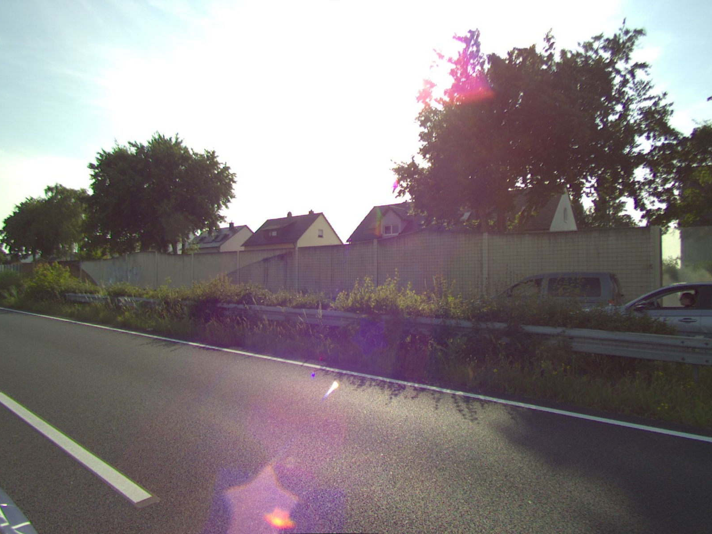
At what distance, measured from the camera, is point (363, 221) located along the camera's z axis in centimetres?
5368

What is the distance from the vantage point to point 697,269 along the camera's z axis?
16.1 meters

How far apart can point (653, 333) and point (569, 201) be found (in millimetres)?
20468

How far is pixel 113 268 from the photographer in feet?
144

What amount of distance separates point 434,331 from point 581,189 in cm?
1754

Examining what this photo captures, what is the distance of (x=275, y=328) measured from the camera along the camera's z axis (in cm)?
942

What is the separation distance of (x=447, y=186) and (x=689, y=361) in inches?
700

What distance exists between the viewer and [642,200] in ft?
66.7

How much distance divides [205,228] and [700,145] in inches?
1617

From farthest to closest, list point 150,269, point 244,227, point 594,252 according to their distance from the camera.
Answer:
point 244,227, point 150,269, point 594,252

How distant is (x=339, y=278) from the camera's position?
81.6 feet

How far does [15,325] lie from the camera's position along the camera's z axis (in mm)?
12935

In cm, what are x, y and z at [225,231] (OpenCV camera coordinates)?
(-2210, -581, 7412)

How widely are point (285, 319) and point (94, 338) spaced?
16.2ft

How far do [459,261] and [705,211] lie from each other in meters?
9.49

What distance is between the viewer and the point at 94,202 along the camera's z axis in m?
45.4

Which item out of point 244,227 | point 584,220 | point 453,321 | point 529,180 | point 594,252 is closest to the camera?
point 453,321

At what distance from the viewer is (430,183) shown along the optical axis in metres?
23.0

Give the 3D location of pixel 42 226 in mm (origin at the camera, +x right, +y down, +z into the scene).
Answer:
(-48803, -6086, 66966)

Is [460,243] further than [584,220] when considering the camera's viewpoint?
No

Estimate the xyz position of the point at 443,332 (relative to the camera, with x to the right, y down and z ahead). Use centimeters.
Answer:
(140, 101, 716)

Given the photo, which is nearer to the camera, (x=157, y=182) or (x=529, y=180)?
(x=529, y=180)

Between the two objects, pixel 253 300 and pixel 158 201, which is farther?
pixel 158 201
